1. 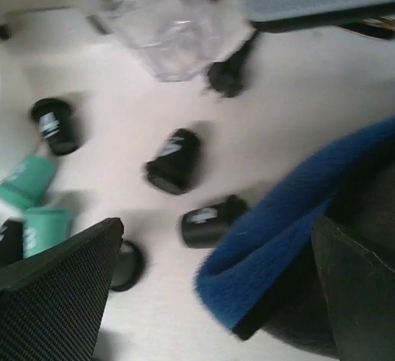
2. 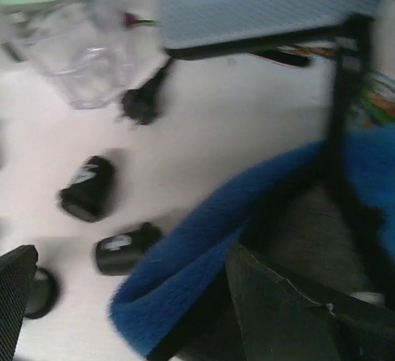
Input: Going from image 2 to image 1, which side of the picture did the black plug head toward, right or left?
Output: right
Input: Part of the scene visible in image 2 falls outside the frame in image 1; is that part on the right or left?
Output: right
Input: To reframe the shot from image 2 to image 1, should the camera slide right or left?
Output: left
